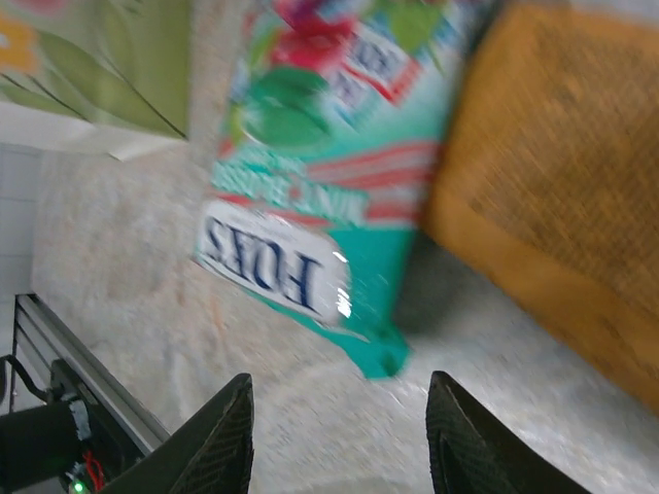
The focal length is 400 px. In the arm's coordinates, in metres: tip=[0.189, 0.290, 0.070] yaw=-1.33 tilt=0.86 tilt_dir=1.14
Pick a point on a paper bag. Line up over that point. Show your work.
Paper bag: pixel (546, 200)
Where the gripper would land: (456, 352)
Error right in the image ≈ 0.034 m
Error up in the image ≈ 0.047 m
Image right, in the arm's axes = (cos(yaw), sin(yaw)) = (cos(-1.33), sin(-1.33)) = (0.238, -0.971)
Image up, in the arm's axes = (-sin(yaw), cos(yaw)) = (0.971, 0.238)
Move = error right × image right + error up × image up = 0.034 × (0.238, -0.971) + 0.047 × (0.971, 0.238) = (0.054, -0.022) m
Goal = tip + move = (0.189, 0.290) + (0.054, -0.022) = (0.243, 0.268) m
Distance to move = √(0.054² + (-0.022)²) = 0.058 m
Already lined up (within 0.02 m)? 0.058 ≥ 0.02, so no
